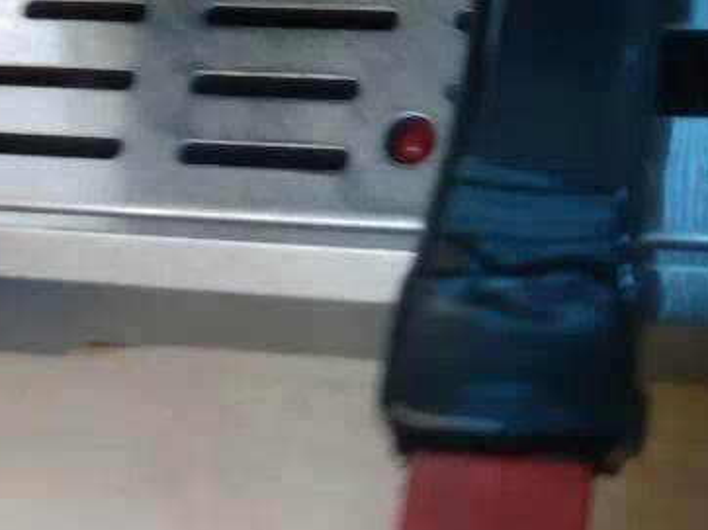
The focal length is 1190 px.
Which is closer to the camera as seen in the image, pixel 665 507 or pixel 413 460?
pixel 413 460

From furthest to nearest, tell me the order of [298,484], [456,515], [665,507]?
[298,484], [665,507], [456,515]

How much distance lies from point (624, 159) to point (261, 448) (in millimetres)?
184

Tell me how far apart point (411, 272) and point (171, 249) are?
13.3cm

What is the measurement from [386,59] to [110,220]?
0.067m

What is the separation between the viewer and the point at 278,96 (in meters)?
0.257

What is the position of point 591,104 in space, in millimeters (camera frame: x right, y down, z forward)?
(25, -17, 127)

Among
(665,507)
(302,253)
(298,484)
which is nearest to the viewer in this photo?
(302,253)

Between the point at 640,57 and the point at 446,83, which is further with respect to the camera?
the point at 446,83

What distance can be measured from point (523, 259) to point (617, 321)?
1.2 centimetres

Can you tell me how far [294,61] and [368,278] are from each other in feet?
0.165

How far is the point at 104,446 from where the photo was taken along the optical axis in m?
0.301

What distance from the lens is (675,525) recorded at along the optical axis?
10.39 inches

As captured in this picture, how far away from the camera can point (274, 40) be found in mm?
261

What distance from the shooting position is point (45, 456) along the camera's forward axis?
11.96 inches

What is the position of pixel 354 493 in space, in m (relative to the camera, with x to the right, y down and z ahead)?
(0.000, 0.055, 0.283)

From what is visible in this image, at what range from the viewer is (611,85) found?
12.8cm

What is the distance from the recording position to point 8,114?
26.9 cm

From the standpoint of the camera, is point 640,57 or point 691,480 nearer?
point 640,57

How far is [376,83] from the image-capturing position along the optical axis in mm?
252

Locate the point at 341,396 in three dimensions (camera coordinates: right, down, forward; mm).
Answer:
(-3, 32, 291)

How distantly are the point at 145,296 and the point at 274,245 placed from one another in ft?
0.105

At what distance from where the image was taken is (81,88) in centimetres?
27.0
